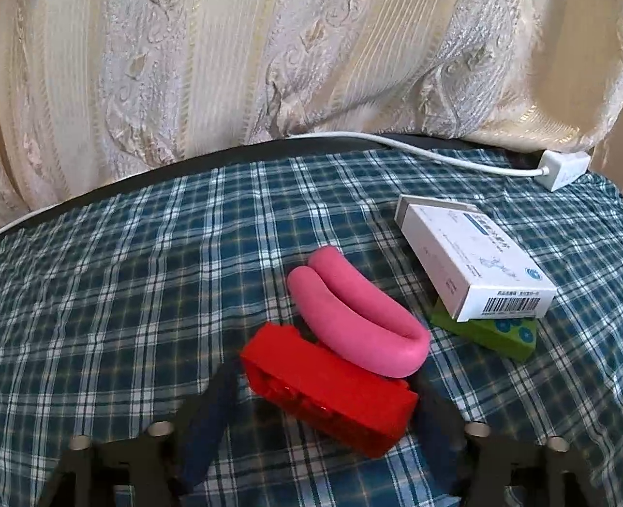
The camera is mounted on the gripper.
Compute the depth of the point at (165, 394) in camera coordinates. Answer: 117 mm.
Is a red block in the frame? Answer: Yep.
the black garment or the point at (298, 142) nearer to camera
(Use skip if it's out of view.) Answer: skip
